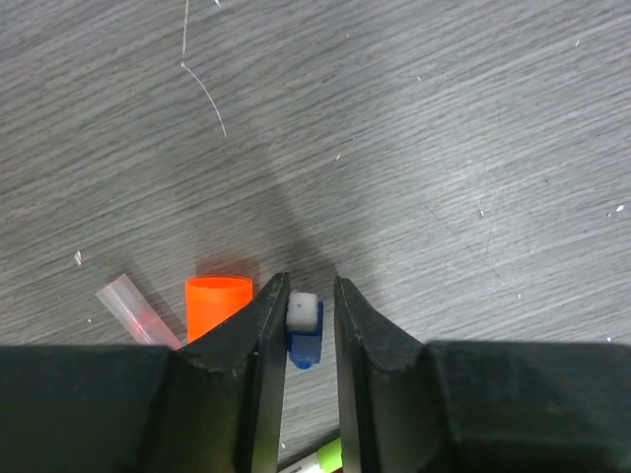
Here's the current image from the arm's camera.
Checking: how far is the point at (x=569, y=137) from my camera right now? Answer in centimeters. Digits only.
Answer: 14.1
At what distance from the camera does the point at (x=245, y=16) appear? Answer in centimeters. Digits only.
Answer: 13.1
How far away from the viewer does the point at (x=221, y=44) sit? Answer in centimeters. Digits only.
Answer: 13.4
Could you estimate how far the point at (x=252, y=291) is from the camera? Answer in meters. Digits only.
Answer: 0.154
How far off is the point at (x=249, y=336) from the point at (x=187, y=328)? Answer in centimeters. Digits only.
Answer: 9.0
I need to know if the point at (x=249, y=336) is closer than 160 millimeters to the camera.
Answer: yes
